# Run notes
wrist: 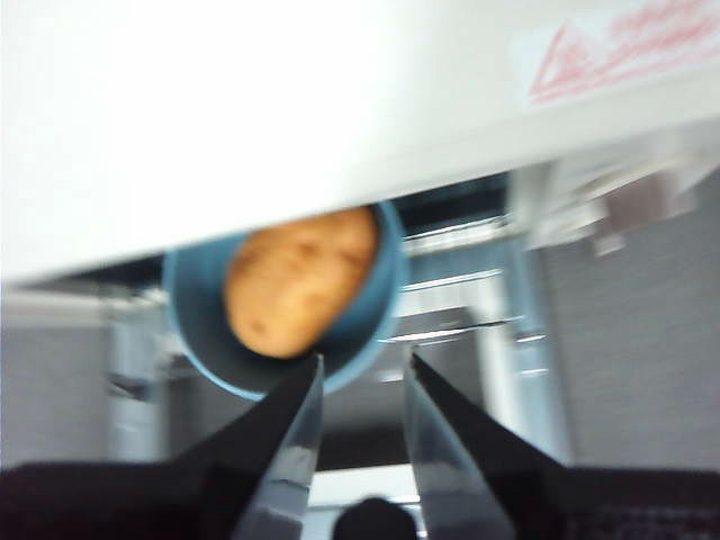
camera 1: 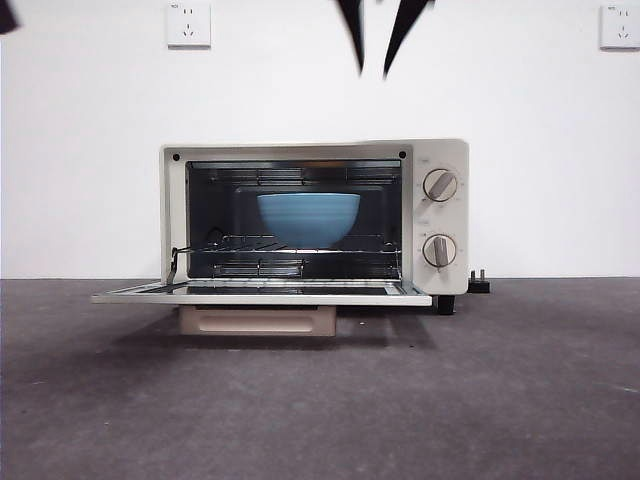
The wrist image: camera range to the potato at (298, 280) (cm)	23.8
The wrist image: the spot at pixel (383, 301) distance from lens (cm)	25.4
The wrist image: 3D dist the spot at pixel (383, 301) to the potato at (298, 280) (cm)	4.5
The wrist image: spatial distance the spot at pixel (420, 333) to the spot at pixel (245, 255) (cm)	15.1
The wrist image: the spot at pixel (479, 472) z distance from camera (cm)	7.8
